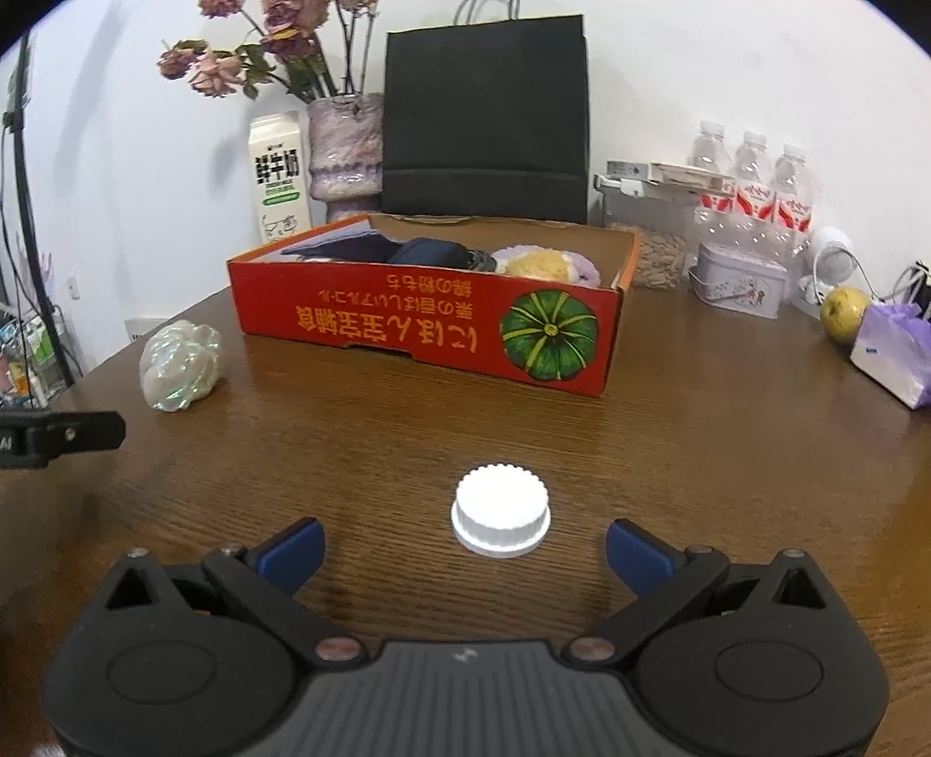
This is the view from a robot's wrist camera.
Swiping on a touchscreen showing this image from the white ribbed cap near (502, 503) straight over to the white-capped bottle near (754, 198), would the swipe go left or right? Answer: right
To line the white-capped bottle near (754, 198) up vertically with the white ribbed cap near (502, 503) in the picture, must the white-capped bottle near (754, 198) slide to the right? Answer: no
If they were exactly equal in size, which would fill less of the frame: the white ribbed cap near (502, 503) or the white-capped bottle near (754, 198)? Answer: the white-capped bottle
